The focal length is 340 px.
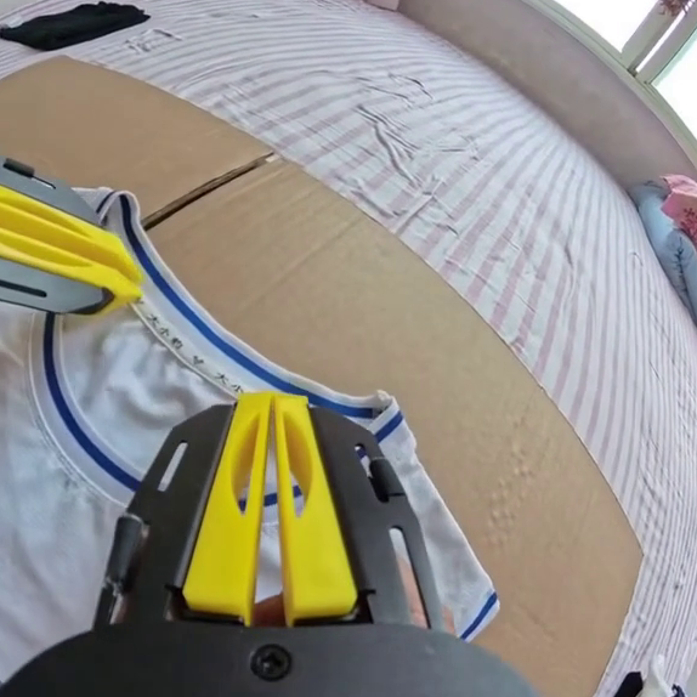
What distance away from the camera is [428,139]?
2.085 ft

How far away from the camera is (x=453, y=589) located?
0.241 m

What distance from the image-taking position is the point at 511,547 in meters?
0.283

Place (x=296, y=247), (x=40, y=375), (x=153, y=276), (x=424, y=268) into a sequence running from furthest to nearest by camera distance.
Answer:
(x=424, y=268) → (x=296, y=247) → (x=153, y=276) → (x=40, y=375)

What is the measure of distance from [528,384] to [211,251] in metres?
0.366

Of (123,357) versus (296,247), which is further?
(296,247)

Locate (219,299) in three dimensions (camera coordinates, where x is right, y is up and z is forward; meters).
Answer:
(-0.104, 0.043, 0.266)

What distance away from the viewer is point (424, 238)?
0.470 meters

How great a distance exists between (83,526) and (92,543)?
1.3cm

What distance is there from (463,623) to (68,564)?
32.0 cm

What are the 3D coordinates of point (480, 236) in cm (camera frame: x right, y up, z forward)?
(21.9, 18.4, 53.8)

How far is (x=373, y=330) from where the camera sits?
0.312m

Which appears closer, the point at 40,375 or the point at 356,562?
the point at 356,562

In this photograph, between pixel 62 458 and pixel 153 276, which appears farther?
pixel 153 276

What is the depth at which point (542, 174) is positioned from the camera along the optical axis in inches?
33.02

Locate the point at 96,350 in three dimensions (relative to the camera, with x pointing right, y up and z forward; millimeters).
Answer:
(-185, 4, 207)

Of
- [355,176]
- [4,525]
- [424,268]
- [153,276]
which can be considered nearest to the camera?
[4,525]

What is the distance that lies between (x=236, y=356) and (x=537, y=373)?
0.394 metres

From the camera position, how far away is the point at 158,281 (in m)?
0.250

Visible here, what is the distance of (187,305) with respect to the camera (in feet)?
0.830

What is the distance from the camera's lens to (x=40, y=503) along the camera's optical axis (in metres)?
0.146

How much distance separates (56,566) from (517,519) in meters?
0.398

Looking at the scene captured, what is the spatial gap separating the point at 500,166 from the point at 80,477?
930mm
